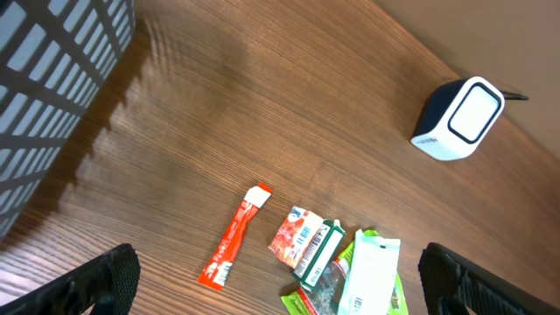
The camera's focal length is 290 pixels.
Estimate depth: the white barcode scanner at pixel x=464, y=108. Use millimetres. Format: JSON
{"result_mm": 433}
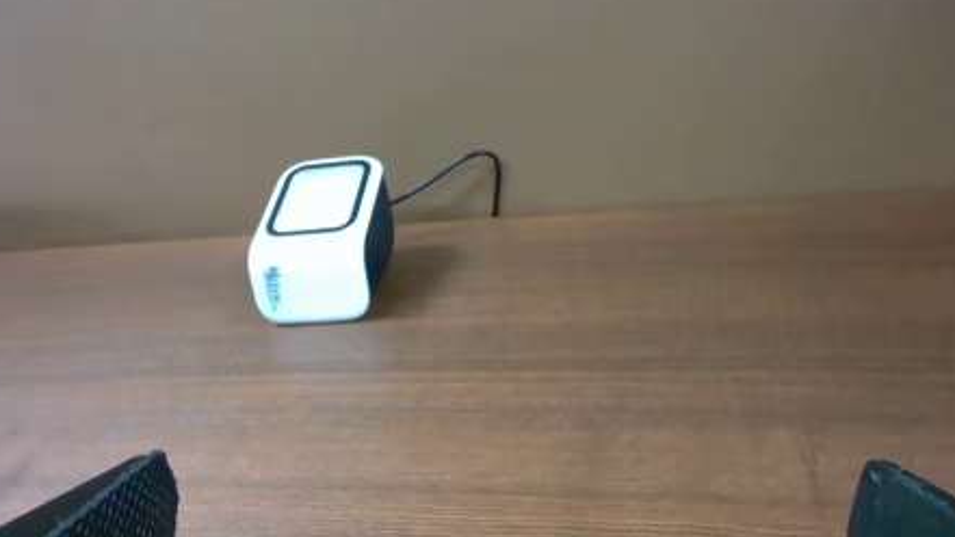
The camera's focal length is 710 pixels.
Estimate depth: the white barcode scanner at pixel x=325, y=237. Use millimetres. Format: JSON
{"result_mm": 503}
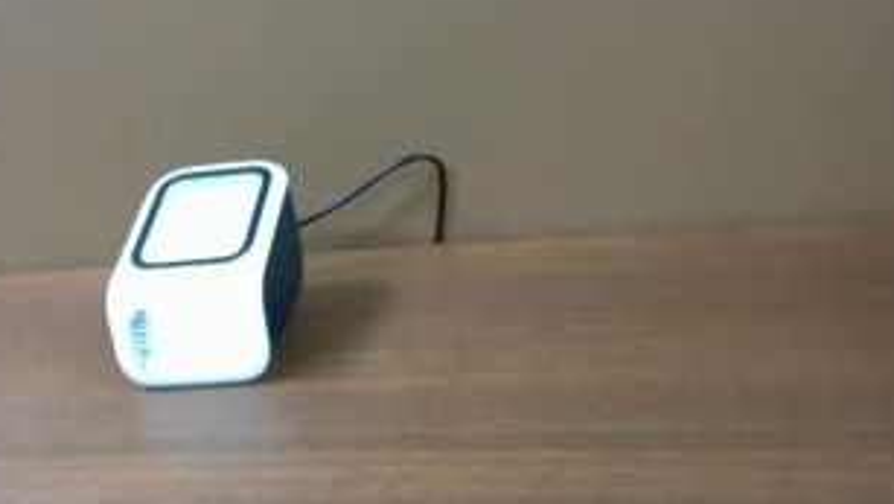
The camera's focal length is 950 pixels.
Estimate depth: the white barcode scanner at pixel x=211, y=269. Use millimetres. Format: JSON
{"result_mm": 504}
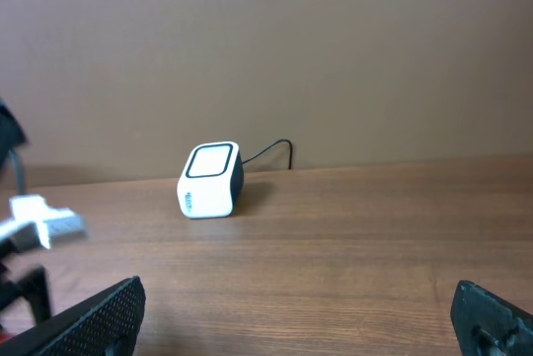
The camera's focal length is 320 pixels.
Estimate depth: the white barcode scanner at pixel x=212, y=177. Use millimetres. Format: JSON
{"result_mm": 506}
